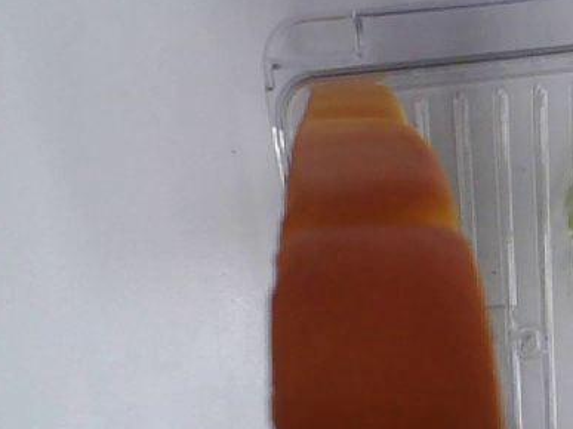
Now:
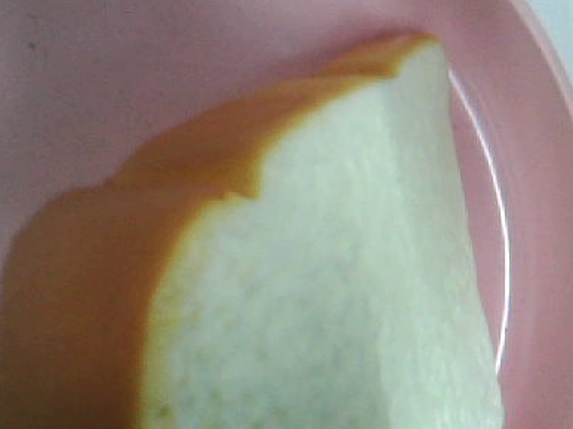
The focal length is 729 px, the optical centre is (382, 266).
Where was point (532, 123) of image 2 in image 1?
out of view
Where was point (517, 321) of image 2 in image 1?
out of view
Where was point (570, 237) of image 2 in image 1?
out of view
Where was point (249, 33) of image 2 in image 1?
out of view
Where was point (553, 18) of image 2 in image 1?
out of view
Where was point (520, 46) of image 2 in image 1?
out of view
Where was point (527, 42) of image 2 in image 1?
out of view
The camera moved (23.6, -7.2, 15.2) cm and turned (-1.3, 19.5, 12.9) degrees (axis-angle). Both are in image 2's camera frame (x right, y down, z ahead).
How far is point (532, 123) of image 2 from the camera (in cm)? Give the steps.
Same point in image 1: out of view, so can't triangulate
Estimated depth ≈ 18.5 cm
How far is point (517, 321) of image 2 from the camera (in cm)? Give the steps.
Same point in image 1: out of view, so can't triangulate
Estimated depth ≈ 20.9 cm
